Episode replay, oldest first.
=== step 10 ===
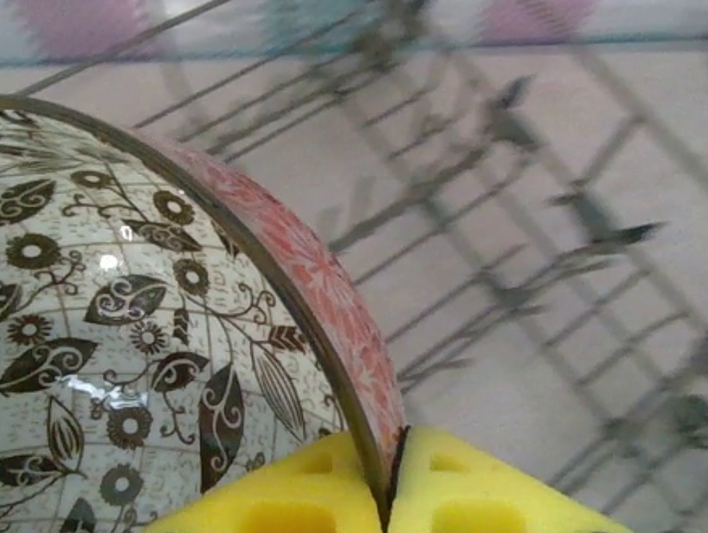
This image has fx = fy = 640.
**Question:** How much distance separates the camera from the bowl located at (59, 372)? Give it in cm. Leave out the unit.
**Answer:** 14.4

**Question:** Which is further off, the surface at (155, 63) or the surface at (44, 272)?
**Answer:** surface at (155, 63)

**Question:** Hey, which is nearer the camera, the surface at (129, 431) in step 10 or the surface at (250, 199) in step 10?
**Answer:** surface at (250, 199) in step 10

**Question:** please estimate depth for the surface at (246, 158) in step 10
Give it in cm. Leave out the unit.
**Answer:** 45.0

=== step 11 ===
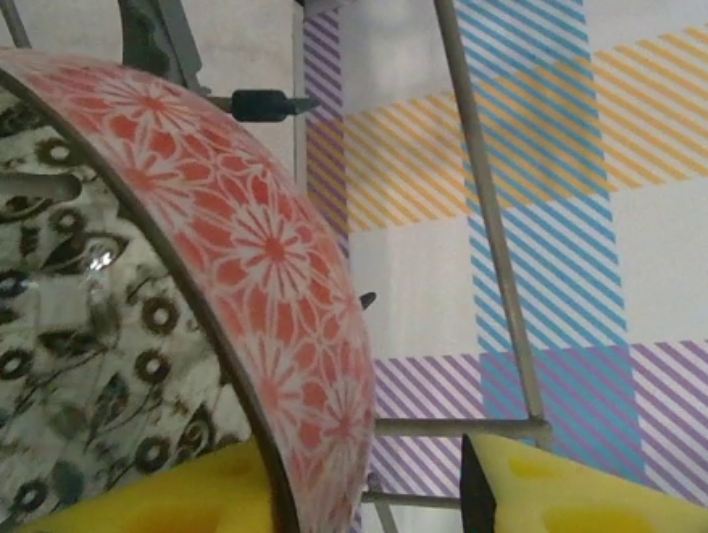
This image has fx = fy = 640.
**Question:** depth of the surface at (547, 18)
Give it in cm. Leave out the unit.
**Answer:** 39.1

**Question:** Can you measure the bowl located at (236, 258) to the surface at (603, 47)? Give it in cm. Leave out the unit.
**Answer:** 36.5

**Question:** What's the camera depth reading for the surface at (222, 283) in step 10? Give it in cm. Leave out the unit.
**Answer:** 13.5

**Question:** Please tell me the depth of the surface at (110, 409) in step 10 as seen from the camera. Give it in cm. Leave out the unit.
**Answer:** 14.5

